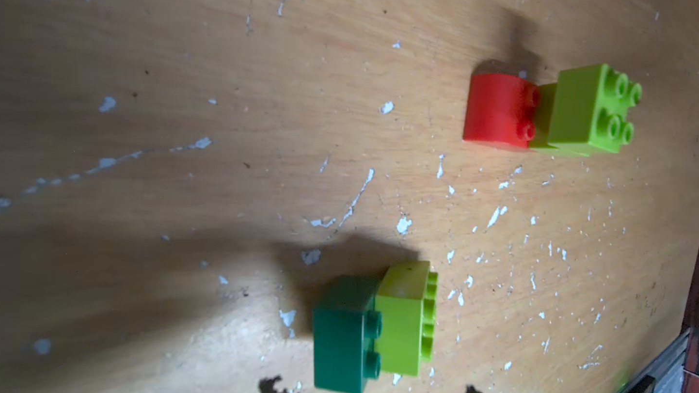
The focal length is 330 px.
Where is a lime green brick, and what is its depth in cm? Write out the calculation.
Position in the image: (405, 301)
Edge pixels: (382, 316), (435, 319)
Size in the image = sqrt((435 - 382)^2 + (319 - 316)^2) = 53 px
True size ≈ 2.2 cm
Distance = focal length * true size / size in the image = 330 * 2.2 / 53 = 13.7 cm
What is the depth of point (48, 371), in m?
0.097
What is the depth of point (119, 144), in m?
0.097
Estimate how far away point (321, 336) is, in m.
0.121
